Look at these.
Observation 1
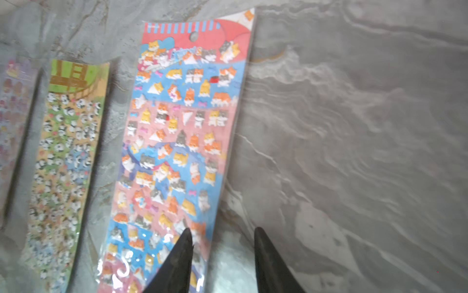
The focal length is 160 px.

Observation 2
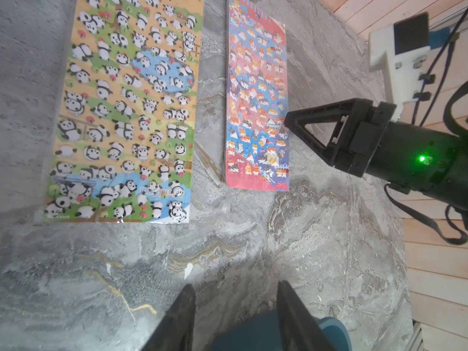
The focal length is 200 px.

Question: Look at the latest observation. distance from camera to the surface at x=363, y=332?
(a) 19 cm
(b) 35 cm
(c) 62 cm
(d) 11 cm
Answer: b

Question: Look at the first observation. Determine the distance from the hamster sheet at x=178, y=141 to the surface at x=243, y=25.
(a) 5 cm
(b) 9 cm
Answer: b

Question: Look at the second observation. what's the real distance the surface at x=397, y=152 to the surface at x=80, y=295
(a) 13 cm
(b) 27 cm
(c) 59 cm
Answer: b

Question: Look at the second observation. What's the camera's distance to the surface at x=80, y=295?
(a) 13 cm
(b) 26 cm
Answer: a

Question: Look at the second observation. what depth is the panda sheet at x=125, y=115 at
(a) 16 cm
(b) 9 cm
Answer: a

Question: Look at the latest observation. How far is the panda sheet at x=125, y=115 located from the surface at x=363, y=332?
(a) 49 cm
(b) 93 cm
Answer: a

